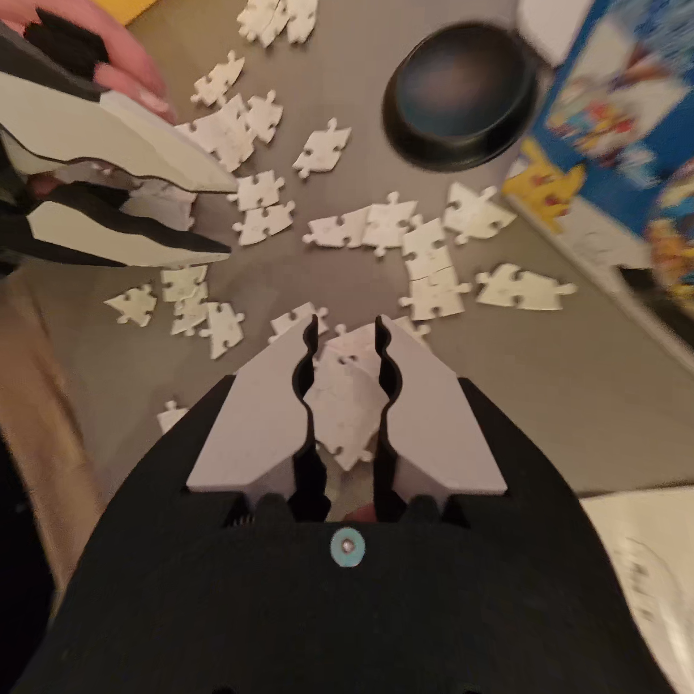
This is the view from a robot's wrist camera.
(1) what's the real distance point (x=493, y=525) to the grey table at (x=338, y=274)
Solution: 0.162 meters
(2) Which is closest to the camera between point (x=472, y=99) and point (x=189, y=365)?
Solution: point (x=472, y=99)
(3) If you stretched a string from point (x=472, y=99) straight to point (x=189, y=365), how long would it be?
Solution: 0.245 meters
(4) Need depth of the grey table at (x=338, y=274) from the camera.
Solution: 0.191 meters
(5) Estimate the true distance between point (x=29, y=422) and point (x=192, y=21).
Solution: 0.356 meters
